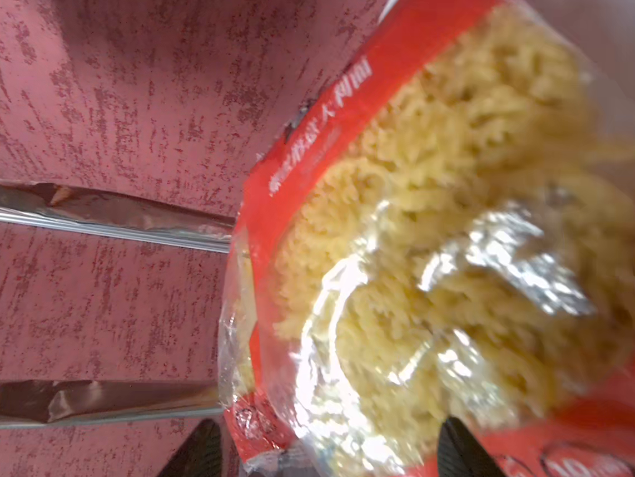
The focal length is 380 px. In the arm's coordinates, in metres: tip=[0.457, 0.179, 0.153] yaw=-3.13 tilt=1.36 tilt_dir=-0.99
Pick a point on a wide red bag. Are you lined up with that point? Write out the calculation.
Wide red bag: at (499, 271)
Spot straight below the gripper: (484, 439)
Error right in the image ≈ 0.026 m
Error up in the image ≈ 0.039 m
Image right, in the arm's axes = (cos(yaw), sin(yaw)) = (cos(-3.13), sin(-3.13)) = (-1.000, -0.012)
Image up, in the arm's axes = (-sin(yaw), cos(yaw)) = (0.012, -1.000)
Move = error right × image right + error up × image up = 0.026 × (-1.000, -0.012) + 0.039 × (0.012, -1.000) = (-0.026, -0.039) m
Goal = tip + move = (0.457, 0.179) + (-0.026, -0.039) = (0.431, 0.140) m
Distance to move = √((-0.026)² + (-0.039)²) = 0.047 m
Lined up (within 0.02 m)? 0.047 ≥ 0.02, so no
